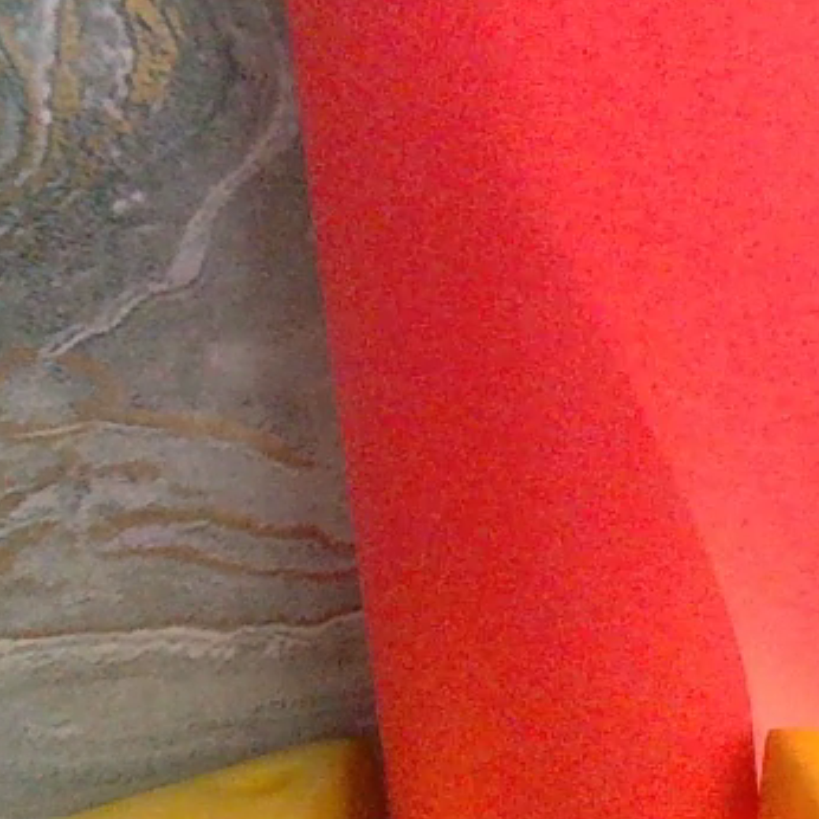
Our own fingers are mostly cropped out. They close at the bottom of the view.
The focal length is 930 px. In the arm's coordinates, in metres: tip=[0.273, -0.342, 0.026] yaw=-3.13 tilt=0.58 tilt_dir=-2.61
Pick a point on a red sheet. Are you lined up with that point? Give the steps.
Red sheet: at (647, 124)
Going straight down, the gripper lands at: (559, 784)
Gap right in the image ≈ 0.009 m
Gap up in the image ≈ 0.064 m
Image right, in the arm's axes = (cos(yaw), sin(yaw)) = (cos(-3.13), sin(-3.13)) = (-1.000, -0.012)
Image up, in the arm's axes = (-sin(yaw), cos(yaw)) = (0.012, -1.000)
Move = gap right · image right + gap up · image up = 0.009 · (-1.000, -0.012) + 0.064 · (0.012, -1.000) = (-0.008, -0.064) m
Target = tip + move = (0.273, -0.342) + (-0.008, -0.064) = (0.265, -0.406) m
Distance to move = √((-0.008)² + (-0.064)²) = 0.064 m
Lined up (within 0.02 m)? 0.064 ≥ 0.02, so no
